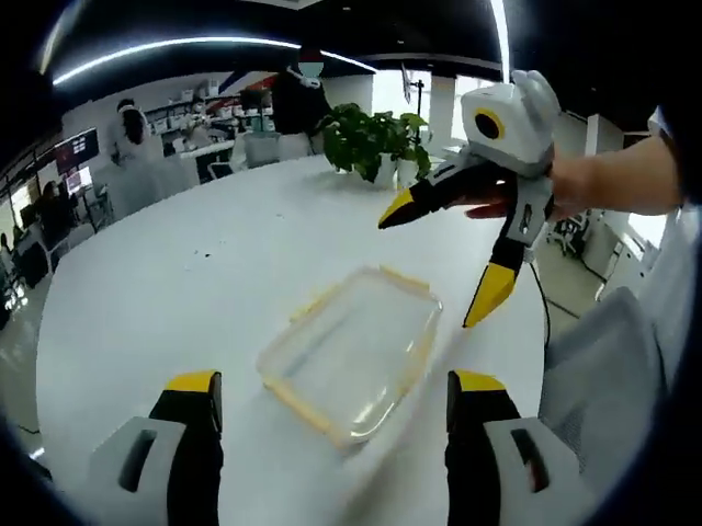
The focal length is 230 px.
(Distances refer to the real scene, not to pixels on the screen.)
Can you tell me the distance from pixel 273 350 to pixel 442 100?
4953 mm

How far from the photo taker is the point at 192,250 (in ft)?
1.359

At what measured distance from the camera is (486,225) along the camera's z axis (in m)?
0.616

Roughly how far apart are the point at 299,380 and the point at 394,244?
1.093 feet

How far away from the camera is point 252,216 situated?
0.555m

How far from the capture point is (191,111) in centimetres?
238.7

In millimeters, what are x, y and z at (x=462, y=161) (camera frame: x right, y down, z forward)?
(116, -104, 193)

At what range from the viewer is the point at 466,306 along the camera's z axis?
0.328 m

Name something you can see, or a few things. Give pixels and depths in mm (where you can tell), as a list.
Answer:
- potted plant (374, 140): 640 mm
- clear plastic food container (352, 354)
- white worktop (196, 285): 329 mm

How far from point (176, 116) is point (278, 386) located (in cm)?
405.3

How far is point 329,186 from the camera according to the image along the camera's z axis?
0.781m

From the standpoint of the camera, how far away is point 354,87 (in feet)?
12.874

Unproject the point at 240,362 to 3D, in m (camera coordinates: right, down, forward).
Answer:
(-0.120, 0.110, 0.231)

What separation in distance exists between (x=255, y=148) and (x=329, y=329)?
8.148 feet

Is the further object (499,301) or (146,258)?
(146,258)

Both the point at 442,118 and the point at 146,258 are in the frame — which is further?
the point at 442,118

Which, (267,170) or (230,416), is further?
(267,170)

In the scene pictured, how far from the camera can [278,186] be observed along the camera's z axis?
30.53 inches
